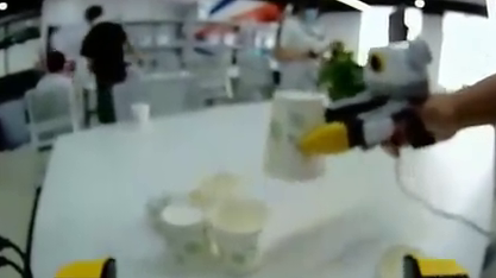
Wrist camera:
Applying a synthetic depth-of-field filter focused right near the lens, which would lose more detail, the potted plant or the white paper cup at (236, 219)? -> the potted plant
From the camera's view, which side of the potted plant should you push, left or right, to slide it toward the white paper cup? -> right
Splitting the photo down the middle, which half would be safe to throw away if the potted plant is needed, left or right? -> left
